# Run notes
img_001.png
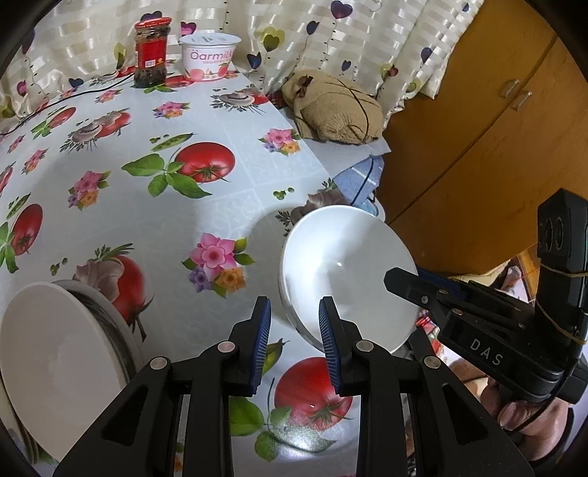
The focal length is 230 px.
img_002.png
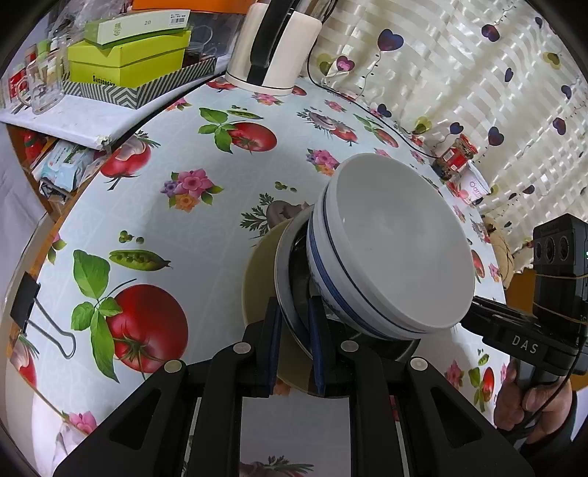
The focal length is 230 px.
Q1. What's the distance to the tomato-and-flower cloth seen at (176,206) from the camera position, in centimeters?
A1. 18.5

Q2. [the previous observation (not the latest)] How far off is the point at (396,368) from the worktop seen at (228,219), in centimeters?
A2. 17.5

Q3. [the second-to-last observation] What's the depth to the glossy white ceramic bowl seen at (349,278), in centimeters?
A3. 18.5

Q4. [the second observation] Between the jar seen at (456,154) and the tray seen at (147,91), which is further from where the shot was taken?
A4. jar

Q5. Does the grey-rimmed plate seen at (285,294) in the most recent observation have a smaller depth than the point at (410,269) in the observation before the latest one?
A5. yep

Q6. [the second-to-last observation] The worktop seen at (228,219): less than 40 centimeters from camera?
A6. yep

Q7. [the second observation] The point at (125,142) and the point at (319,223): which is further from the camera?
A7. point at (125,142)

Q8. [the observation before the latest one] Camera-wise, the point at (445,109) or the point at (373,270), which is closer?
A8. point at (373,270)

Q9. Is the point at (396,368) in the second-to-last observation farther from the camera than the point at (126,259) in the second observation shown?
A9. nope

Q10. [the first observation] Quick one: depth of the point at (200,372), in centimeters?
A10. 6.2

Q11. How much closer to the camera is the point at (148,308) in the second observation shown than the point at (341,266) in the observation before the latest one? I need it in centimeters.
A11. 4.7

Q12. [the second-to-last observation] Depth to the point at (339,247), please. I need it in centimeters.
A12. 17.9

